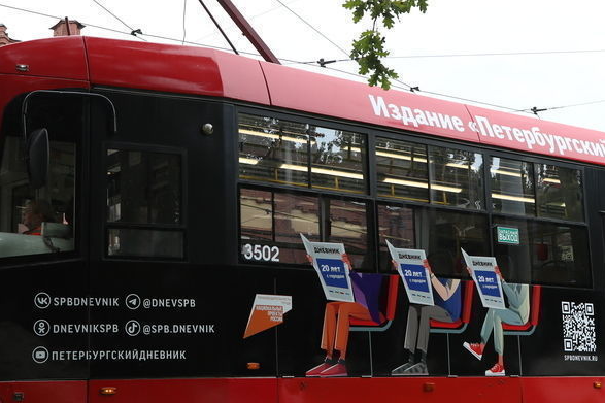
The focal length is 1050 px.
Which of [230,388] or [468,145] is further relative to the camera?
[468,145]

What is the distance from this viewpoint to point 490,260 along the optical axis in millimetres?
10560

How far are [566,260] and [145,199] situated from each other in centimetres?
522

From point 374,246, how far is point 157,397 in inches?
102

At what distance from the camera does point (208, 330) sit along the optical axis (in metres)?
8.37

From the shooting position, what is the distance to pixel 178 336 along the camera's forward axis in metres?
8.22

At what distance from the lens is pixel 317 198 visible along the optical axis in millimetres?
9290

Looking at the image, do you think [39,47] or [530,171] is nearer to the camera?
[39,47]

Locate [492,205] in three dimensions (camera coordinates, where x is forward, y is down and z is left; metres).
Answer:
(10.77, 0.04, -1.95)

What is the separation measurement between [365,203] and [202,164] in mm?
1776

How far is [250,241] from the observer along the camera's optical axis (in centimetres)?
875

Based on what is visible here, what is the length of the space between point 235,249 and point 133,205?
947 millimetres

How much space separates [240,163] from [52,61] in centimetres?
175

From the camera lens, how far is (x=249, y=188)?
8.83 m

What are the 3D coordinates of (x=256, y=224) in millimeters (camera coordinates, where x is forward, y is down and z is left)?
(8826, 192, 391)

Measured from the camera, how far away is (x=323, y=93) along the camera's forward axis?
9656mm

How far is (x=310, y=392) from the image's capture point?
8918 mm

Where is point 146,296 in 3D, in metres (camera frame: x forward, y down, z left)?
(8.13, 0.74, 1.21)

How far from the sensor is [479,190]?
10.7m

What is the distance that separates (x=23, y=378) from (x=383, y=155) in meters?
4.04

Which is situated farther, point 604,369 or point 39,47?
point 604,369

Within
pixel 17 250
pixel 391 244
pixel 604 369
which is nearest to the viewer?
pixel 17 250

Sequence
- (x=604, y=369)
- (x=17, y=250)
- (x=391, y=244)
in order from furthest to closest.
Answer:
(x=604, y=369), (x=391, y=244), (x=17, y=250)
